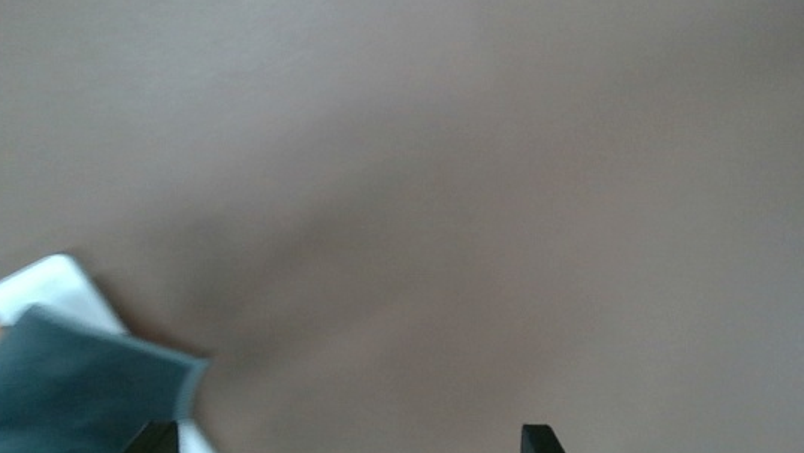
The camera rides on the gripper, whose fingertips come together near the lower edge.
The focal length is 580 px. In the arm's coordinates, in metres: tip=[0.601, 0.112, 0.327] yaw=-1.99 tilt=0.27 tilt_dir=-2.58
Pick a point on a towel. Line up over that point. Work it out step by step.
Towel: at (51, 411)
Spot straight below the gripper: (289, 201)
Gap right in the picture ≈ -0.167 m
Gap up in the picture ≈ -0.110 m
Picture right, in the arm's axes = (cos(yaw), sin(yaw)) = (cos(-1.99), sin(-1.99)) = (-0.407, -0.913)
Picture up, in the arm's axes = (-sin(yaw), cos(yaw)) = (0.913, -0.407)
Move = gap right × picture right + gap up × picture up = -0.167 × (-0.407, -0.913) + (-0.110) × (0.913, -0.407) = (-0.032, 0.197) m
Goal = tip + move = (0.601, 0.112) + (-0.032, 0.197) = (0.569, 0.309) m
Length of the move = √((-0.032)² + 0.197²) = 0.200 m
Already lined up (within 0.02 m)? 0.200 ≥ 0.02, so no
